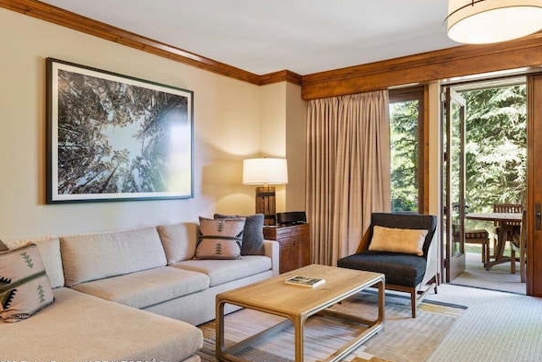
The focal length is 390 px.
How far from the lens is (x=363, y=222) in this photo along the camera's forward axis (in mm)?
4674

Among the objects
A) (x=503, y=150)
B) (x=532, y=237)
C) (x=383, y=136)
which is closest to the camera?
(x=532, y=237)

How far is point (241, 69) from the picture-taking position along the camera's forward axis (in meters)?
4.72

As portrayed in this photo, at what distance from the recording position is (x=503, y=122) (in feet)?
21.1

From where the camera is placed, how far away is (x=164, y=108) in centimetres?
390

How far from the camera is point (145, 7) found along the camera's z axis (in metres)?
3.08

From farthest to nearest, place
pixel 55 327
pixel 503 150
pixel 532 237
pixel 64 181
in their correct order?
pixel 503 150 → pixel 532 237 → pixel 64 181 → pixel 55 327

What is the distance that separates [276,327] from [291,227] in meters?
1.69

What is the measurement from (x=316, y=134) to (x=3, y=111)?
3.40 metres

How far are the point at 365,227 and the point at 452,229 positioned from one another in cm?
102

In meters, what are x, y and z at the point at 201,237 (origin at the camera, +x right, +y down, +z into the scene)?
(-0.67, 0.54, 3.75)

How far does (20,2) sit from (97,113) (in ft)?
3.06

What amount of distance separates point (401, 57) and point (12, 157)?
3808 mm

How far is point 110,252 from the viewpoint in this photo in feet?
10.0

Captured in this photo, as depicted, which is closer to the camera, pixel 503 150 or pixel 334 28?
pixel 334 28

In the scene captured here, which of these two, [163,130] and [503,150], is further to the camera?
[503,150]

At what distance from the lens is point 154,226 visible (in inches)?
150

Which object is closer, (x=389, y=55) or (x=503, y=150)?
(x=389, y=55)

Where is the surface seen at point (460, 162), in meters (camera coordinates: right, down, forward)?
(2.40, -0.23, 4.89)

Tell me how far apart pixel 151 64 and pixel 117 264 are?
1950 millimetres

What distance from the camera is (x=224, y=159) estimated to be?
4608mm

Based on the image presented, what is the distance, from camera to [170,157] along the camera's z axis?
396 centimetres

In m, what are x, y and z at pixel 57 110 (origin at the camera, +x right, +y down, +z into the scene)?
(-1.67, -0.55, 3.09)
